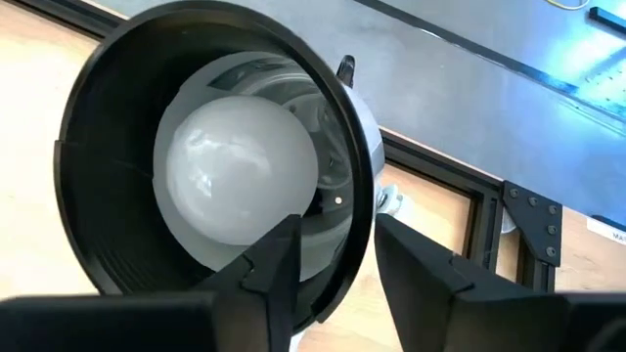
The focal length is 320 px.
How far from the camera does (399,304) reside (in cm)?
8.4

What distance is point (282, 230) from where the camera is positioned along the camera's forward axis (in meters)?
0.090

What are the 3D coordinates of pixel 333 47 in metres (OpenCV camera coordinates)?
(0.099, -0.573, 1.434)

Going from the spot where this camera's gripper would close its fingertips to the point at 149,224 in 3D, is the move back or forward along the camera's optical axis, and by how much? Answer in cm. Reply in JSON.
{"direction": "forward", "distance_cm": 2.3}

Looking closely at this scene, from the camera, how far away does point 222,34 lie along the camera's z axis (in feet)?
0.350

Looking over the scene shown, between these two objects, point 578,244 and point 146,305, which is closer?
point 146,305

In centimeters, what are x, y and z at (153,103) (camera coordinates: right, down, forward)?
(-6.3, -2.8, 12.6)

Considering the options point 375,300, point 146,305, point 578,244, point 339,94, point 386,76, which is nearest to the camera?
point 146,305

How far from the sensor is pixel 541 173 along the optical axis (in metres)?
1.428

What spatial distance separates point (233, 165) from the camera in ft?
0.380

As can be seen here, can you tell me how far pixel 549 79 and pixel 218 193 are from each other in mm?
2058

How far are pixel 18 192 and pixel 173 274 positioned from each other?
192 mm

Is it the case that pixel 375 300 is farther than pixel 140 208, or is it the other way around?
pixel 375 300

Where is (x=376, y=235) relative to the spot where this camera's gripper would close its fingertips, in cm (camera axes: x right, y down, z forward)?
(1.1, 0.1, -0.5)

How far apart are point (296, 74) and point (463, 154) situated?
1.421m

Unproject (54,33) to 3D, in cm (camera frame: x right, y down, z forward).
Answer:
(-22.7, -12.4, 27.9)

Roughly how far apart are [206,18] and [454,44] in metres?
1.786

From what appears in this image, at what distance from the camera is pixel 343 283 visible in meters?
0.091

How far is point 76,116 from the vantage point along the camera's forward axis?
0.107m

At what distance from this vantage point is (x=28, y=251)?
8.66 inches

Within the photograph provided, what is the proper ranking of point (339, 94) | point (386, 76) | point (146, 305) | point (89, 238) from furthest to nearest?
1. point (386, 76)
2. point (89, 238)
3. point (339, 94)
4. point (146, 305)

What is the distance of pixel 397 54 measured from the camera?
58.91 inches

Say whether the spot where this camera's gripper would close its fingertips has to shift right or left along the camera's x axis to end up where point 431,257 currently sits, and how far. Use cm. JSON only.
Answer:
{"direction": "right", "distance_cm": 1.7}

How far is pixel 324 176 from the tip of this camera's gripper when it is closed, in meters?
0.022

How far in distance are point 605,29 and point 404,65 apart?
142.6 centimetres

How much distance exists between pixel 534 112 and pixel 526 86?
0.503 ft

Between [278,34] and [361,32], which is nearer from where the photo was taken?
[278,34]
